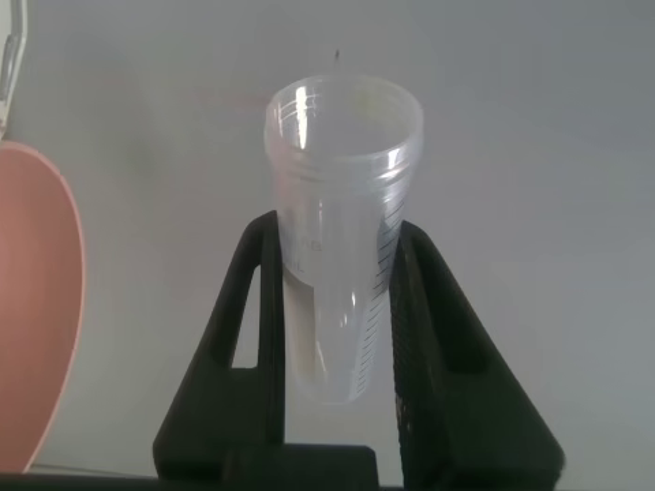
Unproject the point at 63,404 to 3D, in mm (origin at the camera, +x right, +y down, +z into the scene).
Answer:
(-193, 116, 308)

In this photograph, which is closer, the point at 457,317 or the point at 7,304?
the point at 457,317

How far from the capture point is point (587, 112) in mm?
289

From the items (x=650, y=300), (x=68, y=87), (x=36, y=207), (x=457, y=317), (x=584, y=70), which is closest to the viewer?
(x=457, y=317)

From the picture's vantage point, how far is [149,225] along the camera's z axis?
279 mm

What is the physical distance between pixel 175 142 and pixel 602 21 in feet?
0.877

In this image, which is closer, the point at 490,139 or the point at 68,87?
the point at 68,87

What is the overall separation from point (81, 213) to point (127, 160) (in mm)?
47

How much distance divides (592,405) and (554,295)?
101mm

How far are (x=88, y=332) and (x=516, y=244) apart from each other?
0.984ft

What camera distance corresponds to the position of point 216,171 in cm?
27.4

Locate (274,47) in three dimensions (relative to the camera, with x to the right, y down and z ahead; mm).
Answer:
(-31, -116, 259)

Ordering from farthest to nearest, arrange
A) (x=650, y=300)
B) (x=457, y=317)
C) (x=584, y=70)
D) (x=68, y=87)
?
1. (x=650, y=300)
2. (x=584, y=70)
3. (x=68, y=87)
4. (x=457, y=317)

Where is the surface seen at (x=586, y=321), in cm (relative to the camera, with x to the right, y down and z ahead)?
(18.6, 5.5, 32.9)

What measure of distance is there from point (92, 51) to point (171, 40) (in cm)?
4.6

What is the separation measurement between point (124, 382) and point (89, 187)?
0.142 metres

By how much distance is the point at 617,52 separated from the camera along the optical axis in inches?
11.07

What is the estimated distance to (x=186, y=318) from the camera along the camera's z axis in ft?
0.982

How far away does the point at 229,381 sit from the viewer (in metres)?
0.076

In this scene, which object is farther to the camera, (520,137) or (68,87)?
(520,137)

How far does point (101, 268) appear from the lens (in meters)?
0.283

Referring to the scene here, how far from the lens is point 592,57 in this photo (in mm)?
281

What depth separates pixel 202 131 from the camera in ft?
0.874
